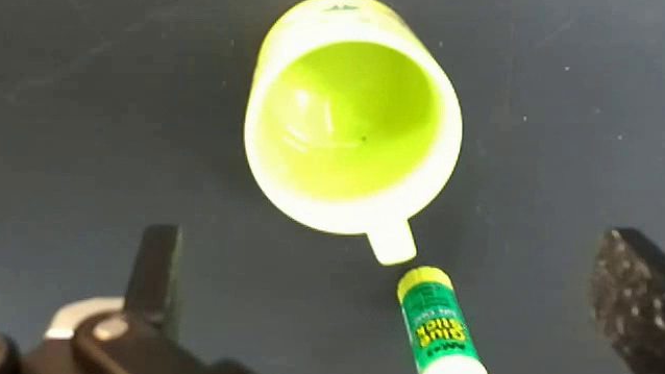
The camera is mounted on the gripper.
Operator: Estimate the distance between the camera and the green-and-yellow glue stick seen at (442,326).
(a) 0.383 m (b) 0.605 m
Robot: (a) 0.383 m
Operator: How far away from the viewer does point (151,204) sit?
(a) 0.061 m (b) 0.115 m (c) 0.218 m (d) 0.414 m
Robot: (d) 0.414 m
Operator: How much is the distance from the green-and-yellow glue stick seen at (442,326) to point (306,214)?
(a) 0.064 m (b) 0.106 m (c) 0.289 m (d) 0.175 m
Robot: (b) 0.106 m
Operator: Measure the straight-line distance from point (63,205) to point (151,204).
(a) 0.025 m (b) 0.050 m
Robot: (b) 0.050 m
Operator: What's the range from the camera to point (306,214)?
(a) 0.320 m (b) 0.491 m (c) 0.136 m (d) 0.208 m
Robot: (a) 0.320 m
